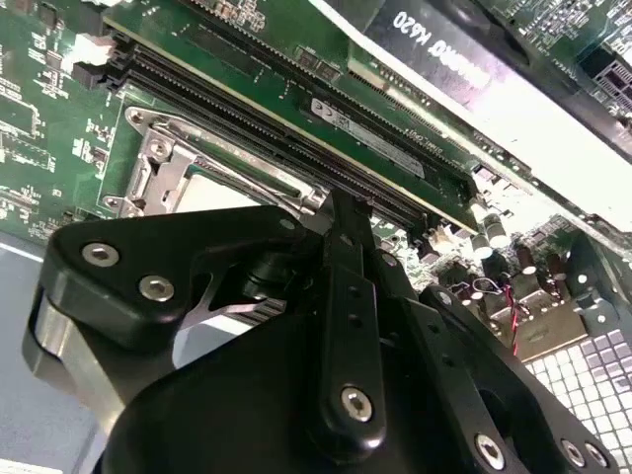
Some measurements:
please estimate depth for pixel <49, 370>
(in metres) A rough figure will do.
Roughly 0.08 m.
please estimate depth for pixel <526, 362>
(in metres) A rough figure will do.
Roughly 0.19 m.
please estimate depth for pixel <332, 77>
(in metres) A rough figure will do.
Roughly 0.14 m.
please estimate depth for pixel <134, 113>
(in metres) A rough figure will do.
Roughly 0.15 m.
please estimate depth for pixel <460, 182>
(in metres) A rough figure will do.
Roughly 0.16 m.
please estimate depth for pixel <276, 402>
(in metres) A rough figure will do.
Roughly 0.07 m.
